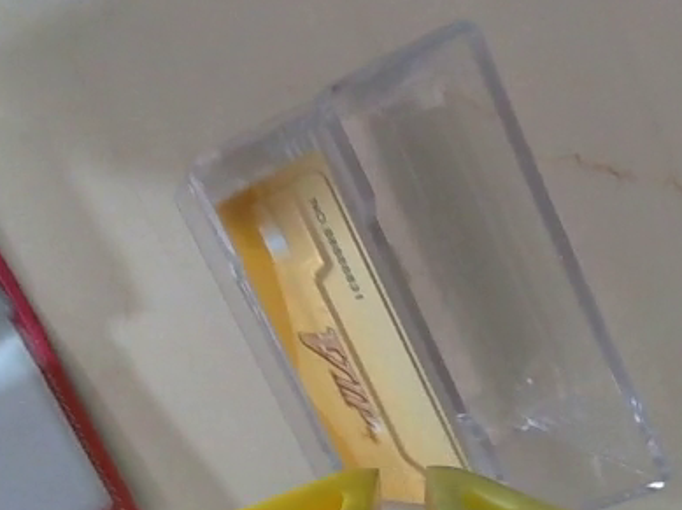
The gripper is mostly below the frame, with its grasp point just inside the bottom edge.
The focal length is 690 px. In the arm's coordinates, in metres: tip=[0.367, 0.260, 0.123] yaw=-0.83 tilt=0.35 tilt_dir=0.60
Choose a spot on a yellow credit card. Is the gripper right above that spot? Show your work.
Yellow credit card: at (337, 344)
Going straight down, the gripper lands at: (389, 375)
Error right in the picture ≈ -0.012 m
Error up in the picture ≈ 0.003 m
Picture right, in the arm's axes = (cos(yaw), sin(yaw)) = (cos(-0.83), sin(-0.83)) = (0.675, -0.738)
Picture up, in the arm's axes = (-sin(yaw), cos(yaw)) = (0.738, 0.675)
Move = error right · picture right + error up · picture up = -0.012 · (0.675, -0.738) + 0.003 · (0.738, 0.675) = (-0.006, 0.011) m
Target = tip + move = (0.367, 0.260) + (-0.006, 0.011) = (0.361, 0.271) m
Distance to move = √((-0.006)² + 0.011²) = 0.013 m
Lined up (within 0.02 m)? 0.013 < 0.02, so yes
